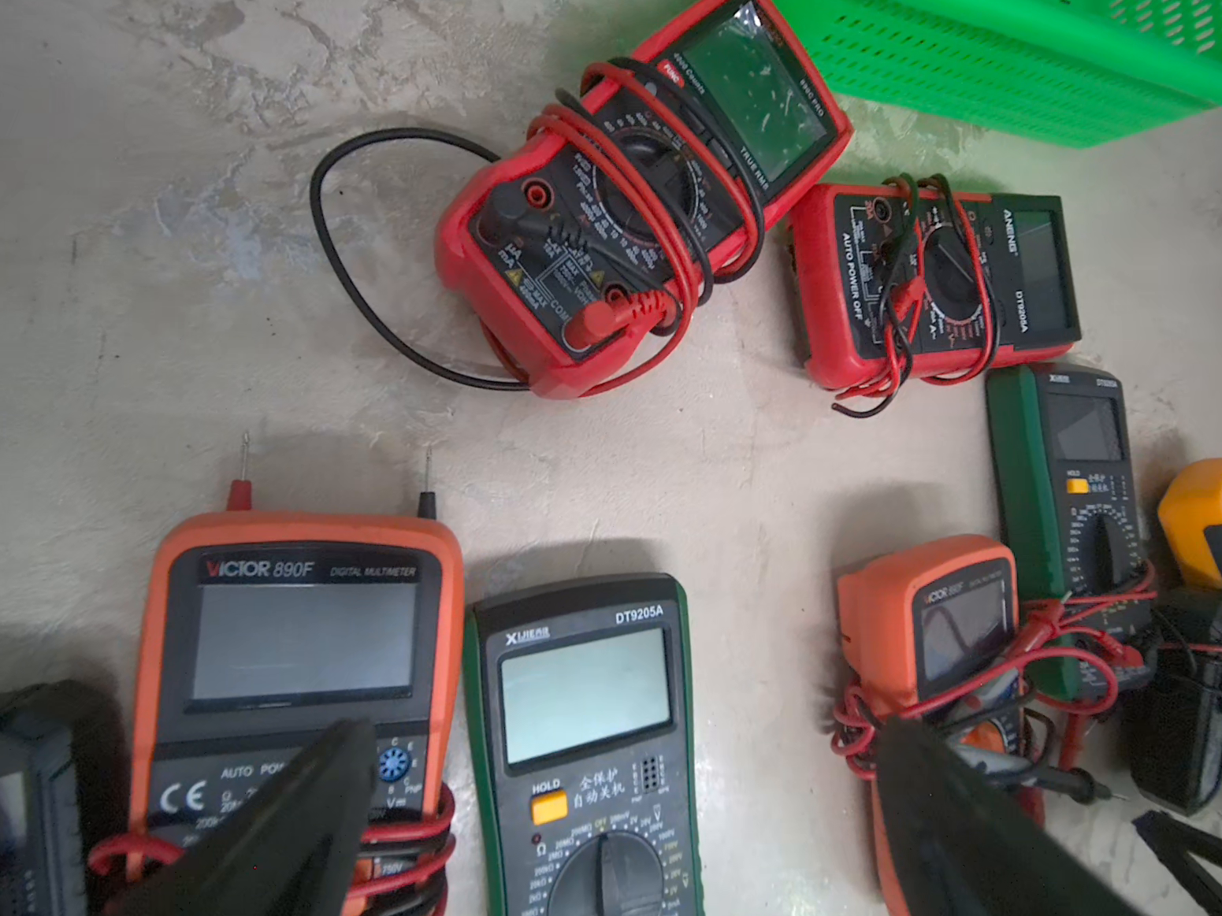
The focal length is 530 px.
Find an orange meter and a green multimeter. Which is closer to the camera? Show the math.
Orange meter: at (304, 615), depth ≈ 14.8 cm
Green multimeter: at (577, 651), depth ≈ 19.1 cm
Comparison: 14.8 < 19.1
Answer: orange meter
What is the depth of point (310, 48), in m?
0.196
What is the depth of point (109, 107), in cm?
17.3
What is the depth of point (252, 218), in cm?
18.5
